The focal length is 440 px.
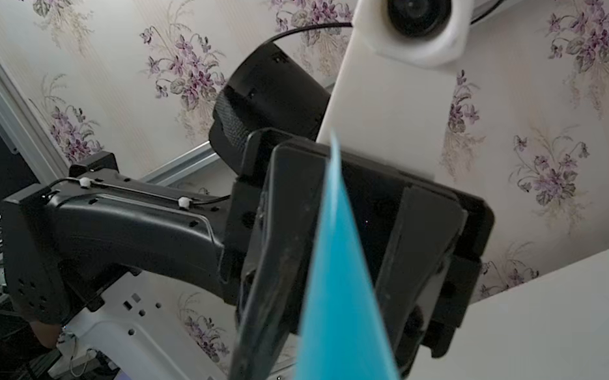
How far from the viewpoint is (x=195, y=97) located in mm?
688

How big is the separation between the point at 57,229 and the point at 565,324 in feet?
1.909

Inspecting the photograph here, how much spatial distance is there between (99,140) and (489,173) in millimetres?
621

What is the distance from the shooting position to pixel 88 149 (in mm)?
738

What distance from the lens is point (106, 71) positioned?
0.692 m

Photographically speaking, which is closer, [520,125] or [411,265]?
[411,265]

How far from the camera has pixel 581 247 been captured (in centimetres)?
68.0

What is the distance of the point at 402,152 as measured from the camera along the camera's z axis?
0.519 ft

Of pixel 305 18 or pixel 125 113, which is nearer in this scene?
pixel 305 18

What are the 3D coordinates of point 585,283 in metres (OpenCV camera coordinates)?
(0.401, 0.123, 0.588)

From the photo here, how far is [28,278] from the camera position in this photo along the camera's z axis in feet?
1.203

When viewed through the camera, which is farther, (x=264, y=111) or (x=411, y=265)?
(x=264, y=111)

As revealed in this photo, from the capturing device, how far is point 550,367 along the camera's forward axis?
50.8cm

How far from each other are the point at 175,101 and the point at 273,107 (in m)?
0.488

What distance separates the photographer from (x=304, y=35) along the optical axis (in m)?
0.634

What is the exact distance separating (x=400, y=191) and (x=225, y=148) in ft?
0.486

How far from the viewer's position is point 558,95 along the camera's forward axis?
2.020 feet

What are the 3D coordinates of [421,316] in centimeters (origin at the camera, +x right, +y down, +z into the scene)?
(3.8, 3.8, 13.9)

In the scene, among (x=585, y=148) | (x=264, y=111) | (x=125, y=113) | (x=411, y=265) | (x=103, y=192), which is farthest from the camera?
(x=125, y=113)

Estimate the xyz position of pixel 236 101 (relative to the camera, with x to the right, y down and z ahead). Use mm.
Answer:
(-36, -47, 249)

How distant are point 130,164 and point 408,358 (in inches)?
26.67

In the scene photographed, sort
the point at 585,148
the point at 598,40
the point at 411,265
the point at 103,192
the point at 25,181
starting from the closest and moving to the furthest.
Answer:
1. the point at 411,265
2. the point at 103,192
3. the point at 598,40
4. the point at 585,148
5. the point at 25,181

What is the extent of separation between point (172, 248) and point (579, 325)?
510 mm
